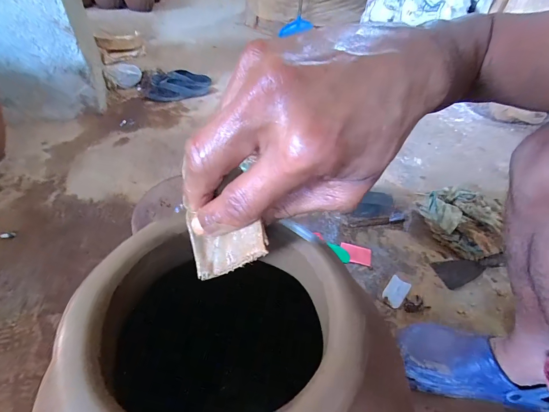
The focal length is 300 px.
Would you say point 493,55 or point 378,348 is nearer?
point 378,348

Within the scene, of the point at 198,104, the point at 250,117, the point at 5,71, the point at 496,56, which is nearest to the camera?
the point at 250,117

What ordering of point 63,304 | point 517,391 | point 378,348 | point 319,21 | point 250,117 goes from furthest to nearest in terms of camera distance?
point 319,21, point 63,304, point 517,391, point 378,348, point 250,117

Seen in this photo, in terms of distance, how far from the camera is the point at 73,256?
643mm

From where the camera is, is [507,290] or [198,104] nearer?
[507,290]

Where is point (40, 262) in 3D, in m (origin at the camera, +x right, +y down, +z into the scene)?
(-0.477, 0.116, 0.622)

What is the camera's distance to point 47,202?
75.2 centimetres

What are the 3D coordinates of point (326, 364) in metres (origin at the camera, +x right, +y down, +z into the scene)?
(0.023, 0.069, 0.133)

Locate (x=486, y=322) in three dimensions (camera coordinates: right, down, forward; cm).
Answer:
(40.5, 22.3, 58.3)

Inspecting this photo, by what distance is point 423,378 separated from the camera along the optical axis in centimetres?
47.5

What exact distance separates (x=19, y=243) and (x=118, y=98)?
767 millimetres

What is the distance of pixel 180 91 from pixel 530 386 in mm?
1274

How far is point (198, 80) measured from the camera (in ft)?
4.282

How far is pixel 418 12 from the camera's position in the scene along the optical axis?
144.1 cm

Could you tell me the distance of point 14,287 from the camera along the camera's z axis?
57.4cm

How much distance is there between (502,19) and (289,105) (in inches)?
10.97

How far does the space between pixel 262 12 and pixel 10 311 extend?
2133 millimetres

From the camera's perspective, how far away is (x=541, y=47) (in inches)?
9.70

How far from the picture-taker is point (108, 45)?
1.502 metres

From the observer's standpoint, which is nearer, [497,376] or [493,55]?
[493,55]

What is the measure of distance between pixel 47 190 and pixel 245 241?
0.836 m

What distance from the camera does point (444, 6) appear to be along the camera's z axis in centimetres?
132.0

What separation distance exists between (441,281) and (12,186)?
3.481ft
